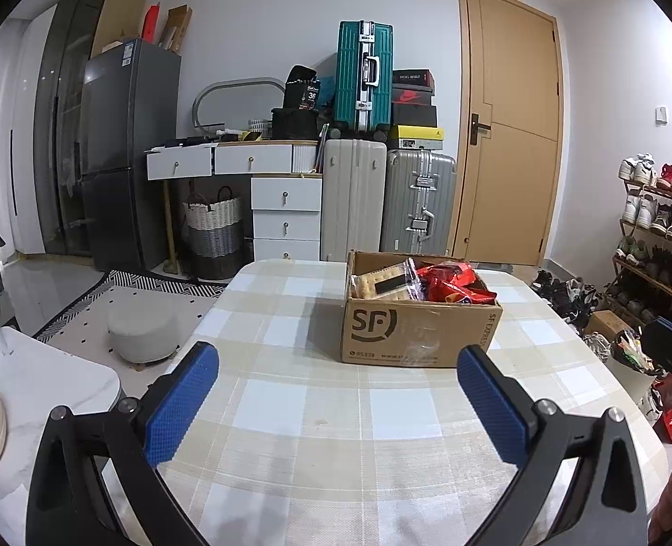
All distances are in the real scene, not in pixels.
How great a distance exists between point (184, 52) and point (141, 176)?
1049 mm

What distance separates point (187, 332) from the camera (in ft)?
3.78

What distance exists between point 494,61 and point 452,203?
141.3 cm

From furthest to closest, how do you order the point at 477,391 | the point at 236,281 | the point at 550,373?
1. the point at 236,281
2. the point at 550,373
3. the point at 477,391

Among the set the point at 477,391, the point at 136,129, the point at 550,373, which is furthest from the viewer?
the point at 136,129

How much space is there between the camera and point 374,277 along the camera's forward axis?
416 mm

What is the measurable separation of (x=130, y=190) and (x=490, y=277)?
1888 millimetres

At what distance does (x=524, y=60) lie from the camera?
1.48 meters

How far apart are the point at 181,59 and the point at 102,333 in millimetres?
1920

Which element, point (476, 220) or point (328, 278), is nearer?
point (328, 278)

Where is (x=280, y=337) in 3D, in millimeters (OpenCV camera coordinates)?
(-88, 103, 443)

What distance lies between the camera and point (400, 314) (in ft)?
1.13

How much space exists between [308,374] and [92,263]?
2307mm

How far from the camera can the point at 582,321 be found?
3.811 ft

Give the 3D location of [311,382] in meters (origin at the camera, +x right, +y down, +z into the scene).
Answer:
(-0.032, 0.144, 0.357)

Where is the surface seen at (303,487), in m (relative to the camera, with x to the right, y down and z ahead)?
(-0.031, 0.206, 0.218)

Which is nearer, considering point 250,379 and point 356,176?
point 250,379

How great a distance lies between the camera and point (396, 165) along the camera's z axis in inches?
52.43

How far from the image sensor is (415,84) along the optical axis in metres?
1.34

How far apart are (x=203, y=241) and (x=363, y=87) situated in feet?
3.99

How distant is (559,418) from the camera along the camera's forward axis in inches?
2.24

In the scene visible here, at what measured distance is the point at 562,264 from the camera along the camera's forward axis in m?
1.94
